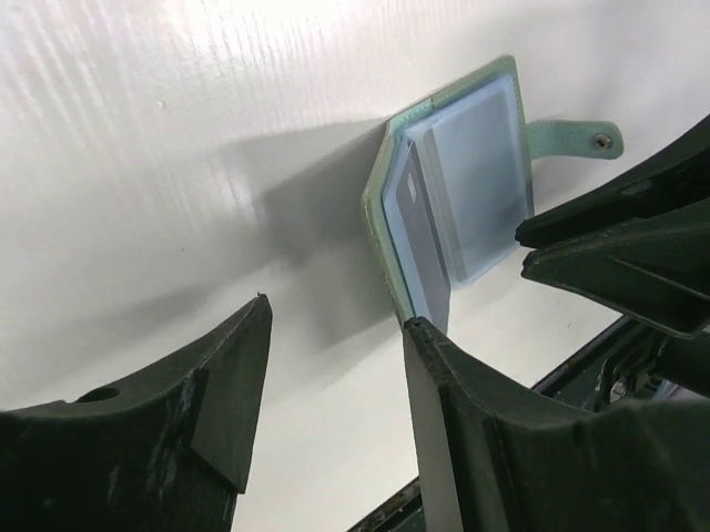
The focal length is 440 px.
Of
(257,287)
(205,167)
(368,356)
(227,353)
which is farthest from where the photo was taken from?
(368,356)

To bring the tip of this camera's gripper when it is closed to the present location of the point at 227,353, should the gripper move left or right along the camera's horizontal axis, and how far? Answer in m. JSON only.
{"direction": "left", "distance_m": 0.025}

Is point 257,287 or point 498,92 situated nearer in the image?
point 257,287

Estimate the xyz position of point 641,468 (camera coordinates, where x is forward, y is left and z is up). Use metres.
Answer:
(0.031, -0.021, -0.014)

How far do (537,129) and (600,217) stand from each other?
0.069m

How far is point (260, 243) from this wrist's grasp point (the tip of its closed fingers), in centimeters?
5.3

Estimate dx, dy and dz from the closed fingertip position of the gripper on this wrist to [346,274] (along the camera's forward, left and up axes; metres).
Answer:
(0.057, -0.001, 0.017)

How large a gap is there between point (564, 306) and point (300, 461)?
0.751 ft

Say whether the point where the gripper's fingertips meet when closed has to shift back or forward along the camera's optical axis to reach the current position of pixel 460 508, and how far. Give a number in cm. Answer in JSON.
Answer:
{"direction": "back", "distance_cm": 7.8}

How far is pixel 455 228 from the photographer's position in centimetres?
22.4

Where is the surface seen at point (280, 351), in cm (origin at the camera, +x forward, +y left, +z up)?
(19.9, 3.6, -3.7)

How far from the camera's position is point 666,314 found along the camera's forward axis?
0.200 metres

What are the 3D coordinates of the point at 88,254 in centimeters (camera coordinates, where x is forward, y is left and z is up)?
(14.4, 9.0, 0.6)

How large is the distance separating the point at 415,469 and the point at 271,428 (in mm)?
128

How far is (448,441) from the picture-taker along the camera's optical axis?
79 mm

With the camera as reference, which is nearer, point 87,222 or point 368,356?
point 87,222

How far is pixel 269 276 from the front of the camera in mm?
184

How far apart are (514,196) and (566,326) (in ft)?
0.512

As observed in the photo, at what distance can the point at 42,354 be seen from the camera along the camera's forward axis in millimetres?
145

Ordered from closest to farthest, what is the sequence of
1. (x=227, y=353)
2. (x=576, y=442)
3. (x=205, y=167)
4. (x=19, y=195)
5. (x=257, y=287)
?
1. (x=576, y=442)
2. (x=227, y=353)
3. (x=19, y=195)
4. (x=205, y=167)
5. (x=257, y=287)

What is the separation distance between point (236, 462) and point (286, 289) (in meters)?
0.096

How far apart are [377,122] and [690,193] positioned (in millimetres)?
145

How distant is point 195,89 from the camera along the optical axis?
14.6cm

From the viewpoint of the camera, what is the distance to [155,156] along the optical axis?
0.146 meters

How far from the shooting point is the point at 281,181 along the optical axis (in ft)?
0.570

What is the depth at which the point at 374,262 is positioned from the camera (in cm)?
21.4

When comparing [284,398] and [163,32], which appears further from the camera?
[284,398]
